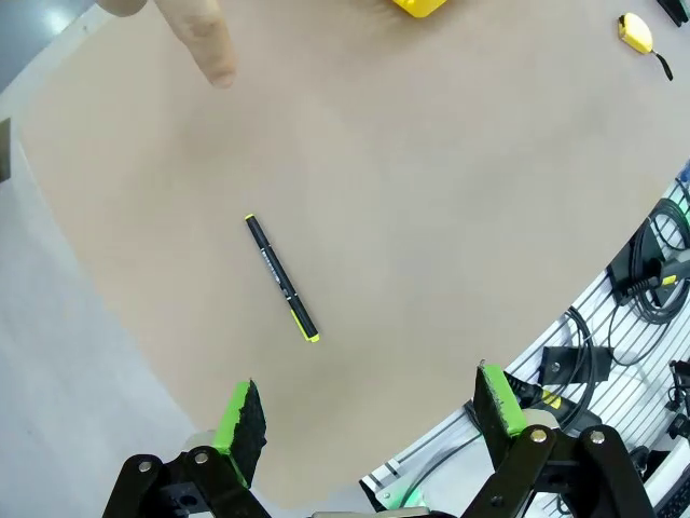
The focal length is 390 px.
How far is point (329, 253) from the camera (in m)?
0.370
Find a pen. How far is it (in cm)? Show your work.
Position in the image: (300, 315)
Endpoints: (246, 215), (315, 341)
Apparent span = sqrt((315 - 246)**2 + (341 - 215)**2) = 144 px
Physical span ~ 13.5 cm
Distance = focal length * physical span / apparent span = 390 * 13.5 / 144 = 36.6 cm
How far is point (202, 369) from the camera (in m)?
0.362
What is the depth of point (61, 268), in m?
1.185
